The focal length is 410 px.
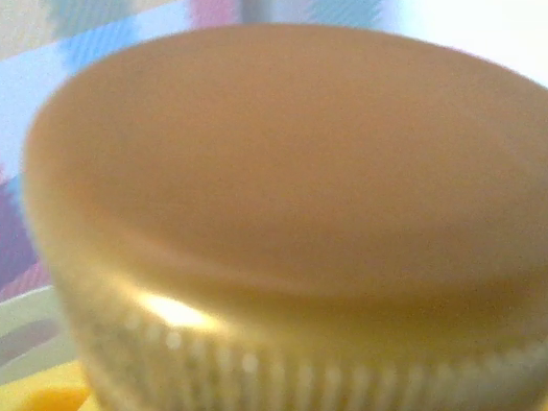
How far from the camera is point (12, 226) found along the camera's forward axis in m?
0.35

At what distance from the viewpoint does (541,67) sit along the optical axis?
445 millimetres

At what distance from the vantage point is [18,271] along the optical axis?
366 mm

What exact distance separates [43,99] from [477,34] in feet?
1.48

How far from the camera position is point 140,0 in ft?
1.30

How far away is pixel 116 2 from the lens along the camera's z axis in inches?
14.62

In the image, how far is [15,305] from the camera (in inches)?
11.28

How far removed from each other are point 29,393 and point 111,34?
0.38 metres

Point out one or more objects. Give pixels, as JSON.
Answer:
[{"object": "ribbed tan cap", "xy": [316, 216]}]

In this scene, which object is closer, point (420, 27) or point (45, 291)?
point (45, 291)

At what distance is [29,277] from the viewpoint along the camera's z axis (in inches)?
14.90

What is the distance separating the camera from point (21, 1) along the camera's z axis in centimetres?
29.9

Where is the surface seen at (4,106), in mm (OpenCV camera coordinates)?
(-205, -75, 312)

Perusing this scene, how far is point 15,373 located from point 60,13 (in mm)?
285

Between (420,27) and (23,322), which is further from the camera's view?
(420,27)

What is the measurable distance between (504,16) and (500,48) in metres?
0.03

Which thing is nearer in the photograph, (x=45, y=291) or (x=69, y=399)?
(x=69, y=399)

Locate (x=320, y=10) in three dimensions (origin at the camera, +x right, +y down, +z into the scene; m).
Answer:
(0.060, -0.250, 0.525)
